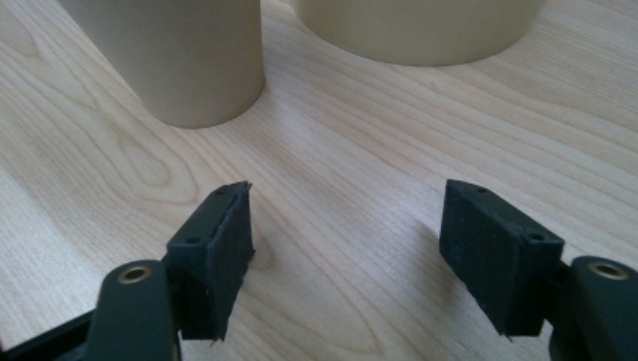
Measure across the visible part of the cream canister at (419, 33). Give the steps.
Actual size ≈ 9.9 cm
Endpoints: (315, 33), (524, 33)
Apparent size = 524 - 315 = 209 px
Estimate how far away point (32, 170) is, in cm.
12.1
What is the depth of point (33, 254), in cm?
10.5
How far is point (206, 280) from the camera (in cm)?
6.1
